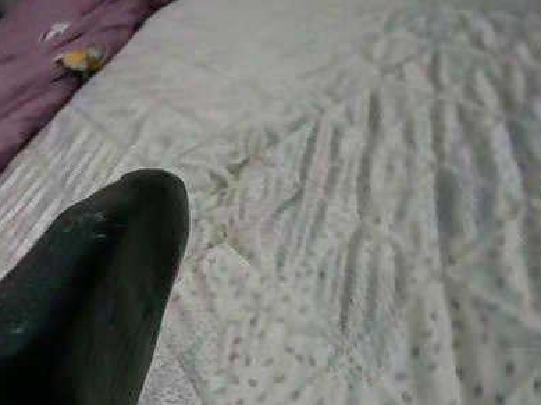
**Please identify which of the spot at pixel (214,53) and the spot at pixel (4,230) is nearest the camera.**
Should be the spot at pixel (4,230).

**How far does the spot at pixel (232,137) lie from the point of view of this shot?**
Looks like 70.3 centimetres.

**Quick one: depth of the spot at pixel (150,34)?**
Around 115.7 centimetres.

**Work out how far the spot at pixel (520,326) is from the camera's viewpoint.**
Around 36.5 centimetres.

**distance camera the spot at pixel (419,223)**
Roughly 47.2 centimetres.

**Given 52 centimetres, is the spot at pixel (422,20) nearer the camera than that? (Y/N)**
N.

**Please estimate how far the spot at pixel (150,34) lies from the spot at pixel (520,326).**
98.5 centimetres or so.

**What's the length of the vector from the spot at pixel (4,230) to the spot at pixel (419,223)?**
Just about 52.4 centimetres.

